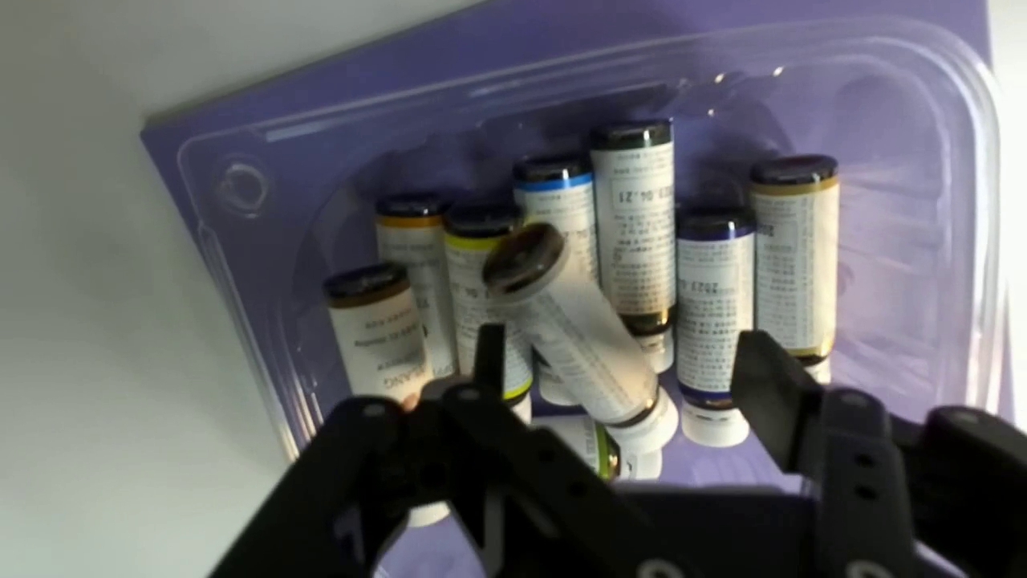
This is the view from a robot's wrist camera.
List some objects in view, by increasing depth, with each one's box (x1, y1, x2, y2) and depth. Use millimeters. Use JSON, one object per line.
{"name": "small labeled bottle", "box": [482, 223, 678, 454], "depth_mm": 149}
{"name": "small labeled bottle", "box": [323, 263, 449, 527], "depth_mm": 156}
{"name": "small labeled bottle", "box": [444, 201, 534, 421], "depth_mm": 160}
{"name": "small labeled bottle", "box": [590, 120, 676, 372], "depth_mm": 164}
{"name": "small labeled bottle", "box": [750, 155, 840, 366], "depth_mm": 167}
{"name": "small labeled bottle", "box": [514, 155, 598, 406], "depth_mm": 167}
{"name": "small labeled bottle", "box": [375, 193, 457, 378], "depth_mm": 170}
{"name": "small labeled bottle", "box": [676, 208, 757, 407], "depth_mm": 173}
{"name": "clear plastic container", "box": [179, 19, 1005, 485], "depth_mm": 185}

